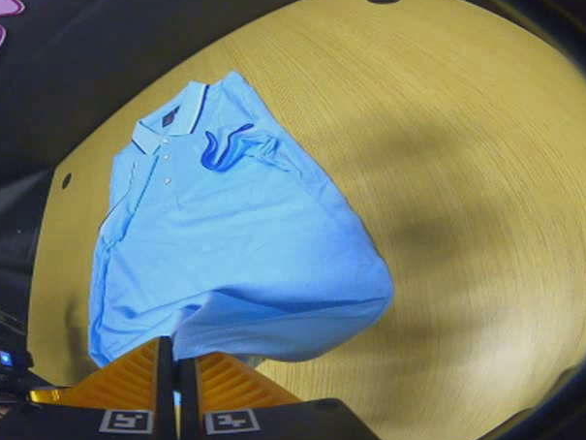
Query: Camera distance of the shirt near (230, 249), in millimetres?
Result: 305 mm
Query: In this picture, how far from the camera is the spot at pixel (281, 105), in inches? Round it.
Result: 14 in
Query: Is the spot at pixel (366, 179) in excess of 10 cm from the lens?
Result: yes
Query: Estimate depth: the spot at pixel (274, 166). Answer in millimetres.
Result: 311 mm
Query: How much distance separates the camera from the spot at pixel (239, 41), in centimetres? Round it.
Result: 45 cm
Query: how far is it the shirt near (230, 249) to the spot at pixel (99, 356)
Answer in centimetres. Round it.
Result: 28 cm
